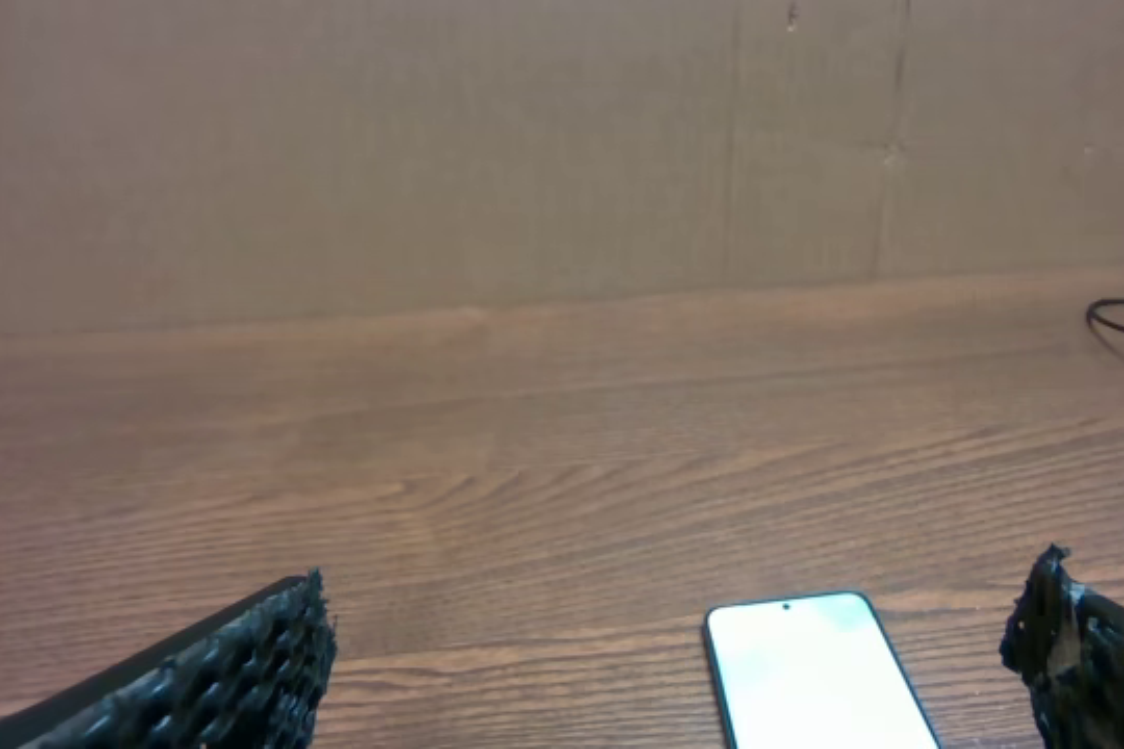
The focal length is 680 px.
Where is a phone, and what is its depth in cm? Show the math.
Location: (814, 689)
Endpoints: (714, 670), (902, 670)
Size in the image = 902 - 714 = 188 px
True size ≈ 7.5 cm
Depth = focal length · true size / size in the image = 680 · 7.5 / 188 = 27.1 cm
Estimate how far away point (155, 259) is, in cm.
55.1
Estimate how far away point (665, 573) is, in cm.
32.9
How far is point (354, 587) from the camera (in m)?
0.323
